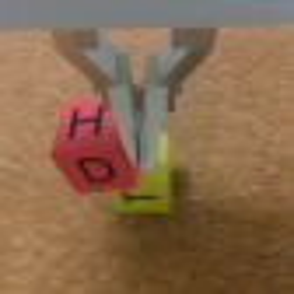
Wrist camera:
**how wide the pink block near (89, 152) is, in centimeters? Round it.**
3 cm

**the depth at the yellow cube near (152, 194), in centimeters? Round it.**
21 cm

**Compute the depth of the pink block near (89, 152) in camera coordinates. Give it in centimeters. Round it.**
17 cm

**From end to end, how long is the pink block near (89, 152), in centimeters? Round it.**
5 cm

